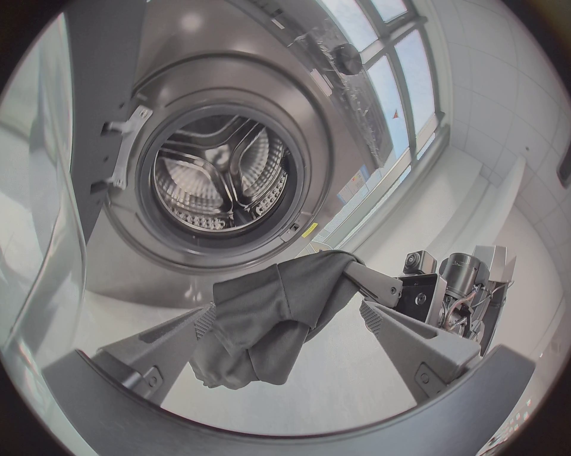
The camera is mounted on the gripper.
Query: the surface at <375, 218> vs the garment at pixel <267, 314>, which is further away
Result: The surface at <375, 218>.
